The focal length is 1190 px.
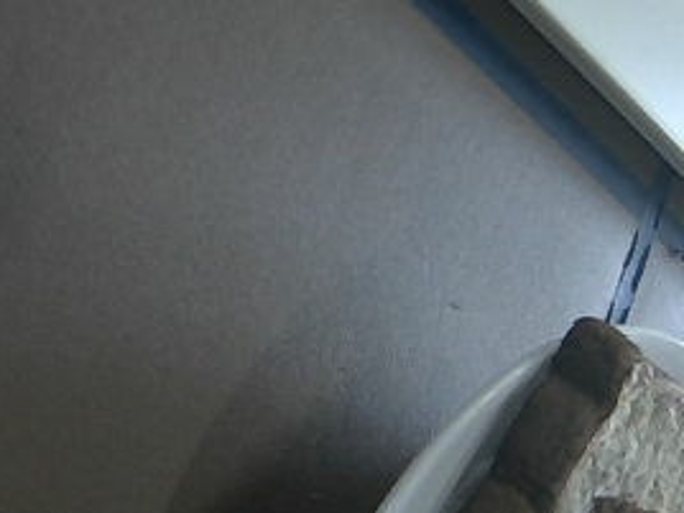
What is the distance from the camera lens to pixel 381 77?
25.0 centimetres

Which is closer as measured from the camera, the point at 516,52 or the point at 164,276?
the point at 164,276

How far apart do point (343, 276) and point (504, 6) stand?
7.8 cm

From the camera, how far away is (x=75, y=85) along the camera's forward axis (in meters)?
0.198

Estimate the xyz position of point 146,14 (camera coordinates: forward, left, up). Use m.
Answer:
(0.206, 0.034, 0.043)

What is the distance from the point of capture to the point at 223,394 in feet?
0.759

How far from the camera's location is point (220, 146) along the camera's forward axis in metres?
0.222

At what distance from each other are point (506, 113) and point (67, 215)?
12.2cm

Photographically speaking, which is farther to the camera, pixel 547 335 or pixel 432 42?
pixel 547 335

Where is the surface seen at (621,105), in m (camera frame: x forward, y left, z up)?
(0.305, -0.072, 0.039)

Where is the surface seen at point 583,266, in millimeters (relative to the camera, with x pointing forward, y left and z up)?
(315, -63, -3)

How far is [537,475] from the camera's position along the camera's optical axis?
24.0cm

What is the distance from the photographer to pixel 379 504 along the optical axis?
269 mm

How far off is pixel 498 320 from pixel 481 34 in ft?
0.229

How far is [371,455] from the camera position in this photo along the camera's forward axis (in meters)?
0.265

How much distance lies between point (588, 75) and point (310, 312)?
0.101 metres

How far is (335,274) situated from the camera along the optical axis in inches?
9.81

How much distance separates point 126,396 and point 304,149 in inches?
2.38

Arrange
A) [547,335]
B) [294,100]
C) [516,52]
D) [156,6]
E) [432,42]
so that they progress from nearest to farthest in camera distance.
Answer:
[156,6] < [294,100] < [432,42] < [516,52] < [547,335]

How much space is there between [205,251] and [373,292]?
0.049m

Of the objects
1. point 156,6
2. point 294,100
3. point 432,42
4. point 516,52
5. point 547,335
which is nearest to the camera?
point 156,6

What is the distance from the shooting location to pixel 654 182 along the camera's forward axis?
33.6cm
